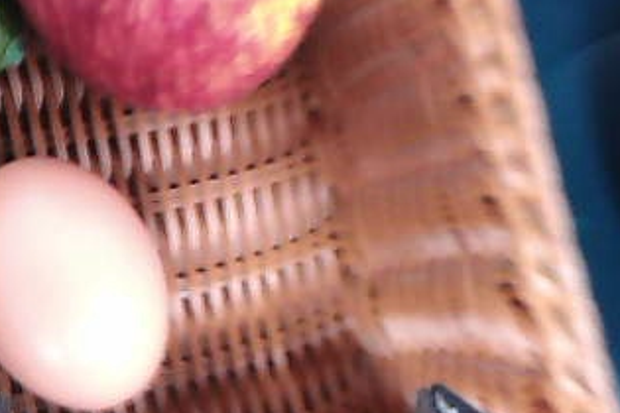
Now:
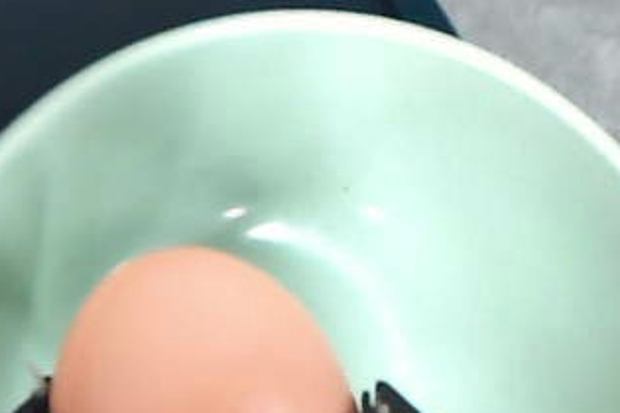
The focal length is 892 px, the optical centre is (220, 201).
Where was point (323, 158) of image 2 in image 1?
out of view
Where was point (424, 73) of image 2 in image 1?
out of view
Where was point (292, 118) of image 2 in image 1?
out of view
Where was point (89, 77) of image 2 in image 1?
out of view
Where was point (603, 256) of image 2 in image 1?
out of view
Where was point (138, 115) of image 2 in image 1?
out of view
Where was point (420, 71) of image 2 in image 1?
out of view
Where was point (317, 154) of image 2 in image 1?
out of view
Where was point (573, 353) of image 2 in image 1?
out of view
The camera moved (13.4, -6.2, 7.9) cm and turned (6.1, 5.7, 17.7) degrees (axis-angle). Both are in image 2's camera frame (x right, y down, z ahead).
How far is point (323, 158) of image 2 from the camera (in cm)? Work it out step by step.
Match in image 1: out of view, so can't triangulate
Estimated depth ~ 17.7 cm
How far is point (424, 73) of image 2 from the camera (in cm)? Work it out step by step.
Match in image 1: out of view, so can't triangulate
Estimated depth ~ 15.6 cm
